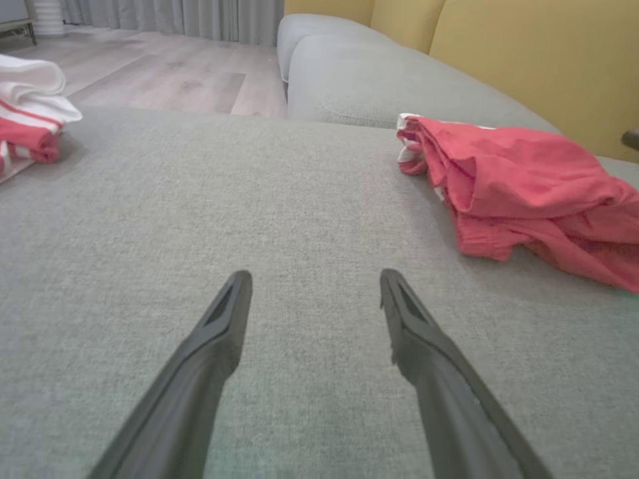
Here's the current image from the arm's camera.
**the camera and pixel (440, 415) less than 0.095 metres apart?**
Yes.

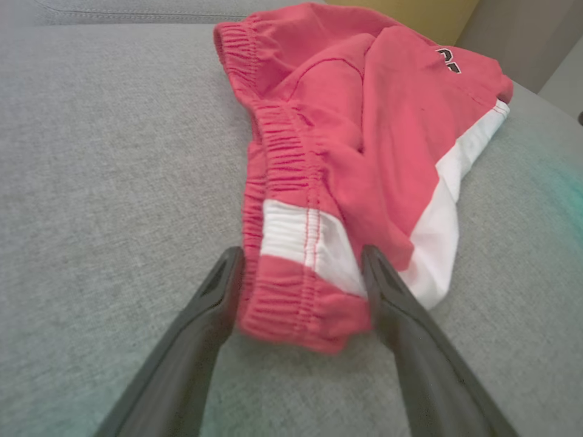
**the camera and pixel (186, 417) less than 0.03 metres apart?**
No.

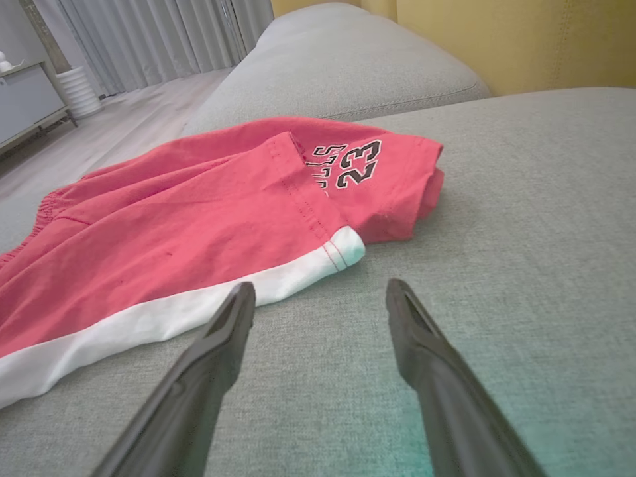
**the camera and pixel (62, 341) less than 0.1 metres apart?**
No.

